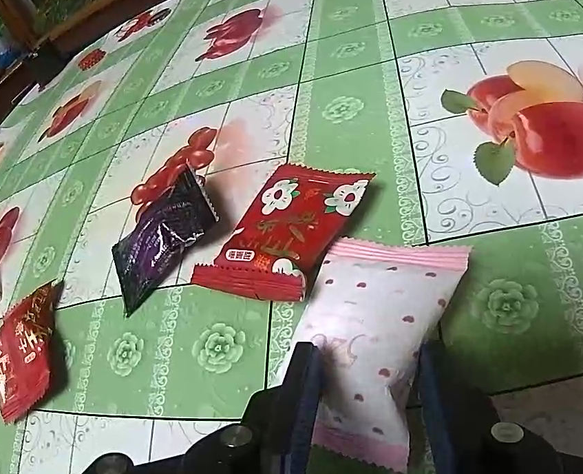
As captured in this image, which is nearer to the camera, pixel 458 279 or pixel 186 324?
pixel 458 279

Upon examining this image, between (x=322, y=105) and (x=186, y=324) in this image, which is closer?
(x=186, y=324)

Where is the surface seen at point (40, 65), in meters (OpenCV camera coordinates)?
(-0.414, -0.269, 0.554)

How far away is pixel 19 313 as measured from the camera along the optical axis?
0.194m

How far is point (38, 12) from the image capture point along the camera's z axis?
116.5 centimetres

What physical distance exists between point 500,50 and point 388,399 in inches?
7.89

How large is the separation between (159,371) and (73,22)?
4.641 feet

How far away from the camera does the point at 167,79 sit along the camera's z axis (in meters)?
0.338

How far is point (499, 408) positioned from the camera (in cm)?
10.4

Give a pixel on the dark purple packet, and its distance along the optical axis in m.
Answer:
(166, 240), 0.184 m

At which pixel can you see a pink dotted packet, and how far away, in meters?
(389, 330), 0.119 meters

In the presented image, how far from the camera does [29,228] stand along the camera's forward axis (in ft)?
0.939

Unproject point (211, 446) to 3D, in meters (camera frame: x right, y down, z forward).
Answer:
(-0.017, 0.041, 0.076)

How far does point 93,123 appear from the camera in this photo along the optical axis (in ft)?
1.146

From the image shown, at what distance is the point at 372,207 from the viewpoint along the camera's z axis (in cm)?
16.9

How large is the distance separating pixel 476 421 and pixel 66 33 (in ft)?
5.061

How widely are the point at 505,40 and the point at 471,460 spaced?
23.2 centimetres

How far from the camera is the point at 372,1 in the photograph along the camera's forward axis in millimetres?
296

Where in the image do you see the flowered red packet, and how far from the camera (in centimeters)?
(297,233), 15.2 centimeters

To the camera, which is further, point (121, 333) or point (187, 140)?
point (187, 140)
